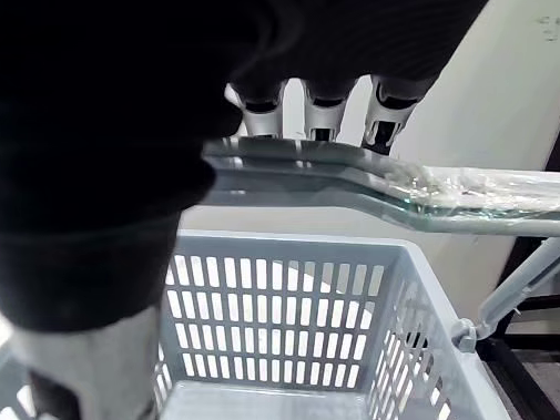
Distance of the slotted wall at (285,321) from the lens?
a. 13.4 inches
b. 7.1 inches
c. 25.3 inches
=> a
Depth check: which is nearer the camera, the spot at pixel (368,134) or the spot at pixel (298,317)?
a. the spot at pixel (298,317)
b. the spot at pixel (368,134)
=> b
Report the depth value at the spot at pixel (387,292).
a. 5.8 inches
b. 12.6 inches
=> b
Q: distance between the slotted wall at (285,321) and the spot at pixel (285,34)?
a. 18.9 inches
b. 12.3 inches
c. 8.0 inches
d. 5.2 inches
=> b
